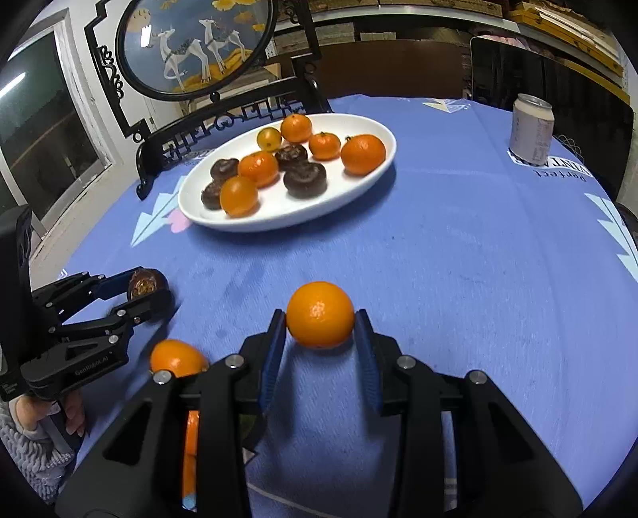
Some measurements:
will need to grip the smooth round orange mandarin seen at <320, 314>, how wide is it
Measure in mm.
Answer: 34 mm
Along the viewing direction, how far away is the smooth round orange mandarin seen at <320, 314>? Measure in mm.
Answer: 113 mm
